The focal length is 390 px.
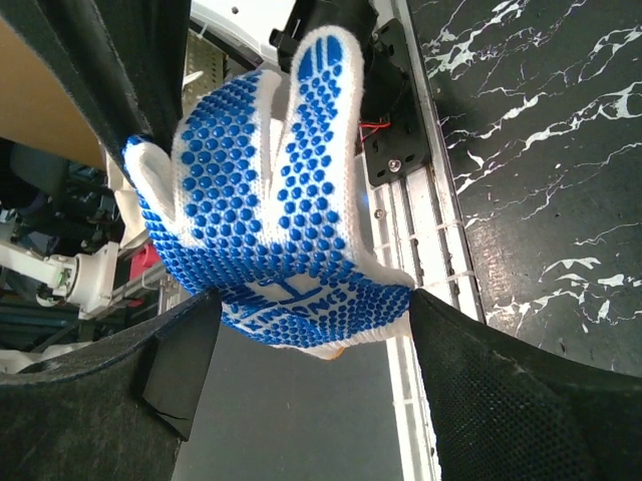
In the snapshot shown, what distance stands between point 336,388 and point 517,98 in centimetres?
31.4

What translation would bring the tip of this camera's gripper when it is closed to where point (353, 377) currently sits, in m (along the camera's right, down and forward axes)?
(0.033, 0.109, 0.232)

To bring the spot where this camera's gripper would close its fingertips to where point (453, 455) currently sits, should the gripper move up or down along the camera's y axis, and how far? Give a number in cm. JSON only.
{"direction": "down", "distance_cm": 3.6}

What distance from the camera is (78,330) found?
109.33 inches

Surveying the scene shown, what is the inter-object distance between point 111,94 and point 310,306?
0.081 meters

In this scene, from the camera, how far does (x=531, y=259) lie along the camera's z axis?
0.294 meters

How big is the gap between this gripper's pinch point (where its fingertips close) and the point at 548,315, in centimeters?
21.0

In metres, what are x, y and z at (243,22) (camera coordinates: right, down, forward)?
(-0.064, -0.182, 0.318)

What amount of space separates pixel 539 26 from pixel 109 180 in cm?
62.4

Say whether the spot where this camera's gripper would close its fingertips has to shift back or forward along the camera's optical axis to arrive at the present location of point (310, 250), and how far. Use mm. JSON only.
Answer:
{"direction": "back", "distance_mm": 50}

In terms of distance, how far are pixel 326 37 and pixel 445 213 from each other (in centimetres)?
27.0

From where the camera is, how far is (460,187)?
0.350m

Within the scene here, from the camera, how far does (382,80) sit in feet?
1.255

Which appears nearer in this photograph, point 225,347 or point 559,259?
point 559,259

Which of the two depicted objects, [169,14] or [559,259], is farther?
[559,259]

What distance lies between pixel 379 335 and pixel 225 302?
2.23 inches

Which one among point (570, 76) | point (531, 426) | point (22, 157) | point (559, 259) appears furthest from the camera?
point (22, 157)

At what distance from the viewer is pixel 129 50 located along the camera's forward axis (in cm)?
9.4

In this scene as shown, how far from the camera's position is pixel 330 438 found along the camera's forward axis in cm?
38.3

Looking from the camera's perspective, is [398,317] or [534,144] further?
[534,144]

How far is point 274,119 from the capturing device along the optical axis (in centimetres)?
11.5

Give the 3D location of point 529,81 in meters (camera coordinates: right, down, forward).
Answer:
(0.175, -0.138, 0.328)

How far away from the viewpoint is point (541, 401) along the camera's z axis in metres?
0.063

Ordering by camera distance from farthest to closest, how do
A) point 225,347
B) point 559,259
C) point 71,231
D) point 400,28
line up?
point 71,231 > point 225,347 > point 400,28 > point 559,259

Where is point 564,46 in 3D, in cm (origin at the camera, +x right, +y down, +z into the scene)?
(19.6, -16.0, 31.4)

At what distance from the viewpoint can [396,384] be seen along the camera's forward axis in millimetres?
347

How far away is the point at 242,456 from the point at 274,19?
1.527ft
